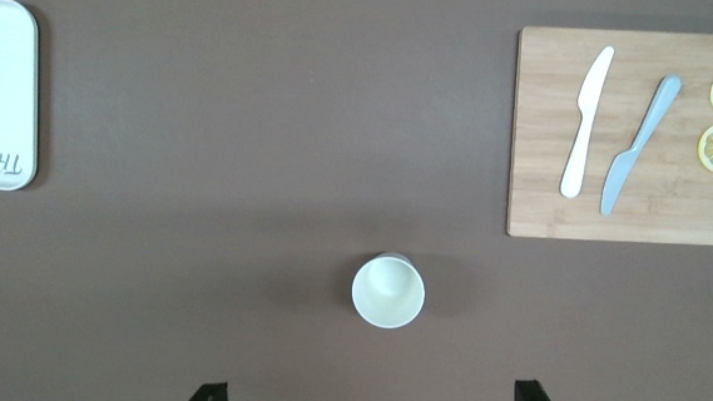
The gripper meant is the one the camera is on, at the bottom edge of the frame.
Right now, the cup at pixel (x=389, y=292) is 38.5 cm from the gripper tips.
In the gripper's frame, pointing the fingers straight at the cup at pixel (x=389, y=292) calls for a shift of 0.2 cm to the left and 7.5 cm down.
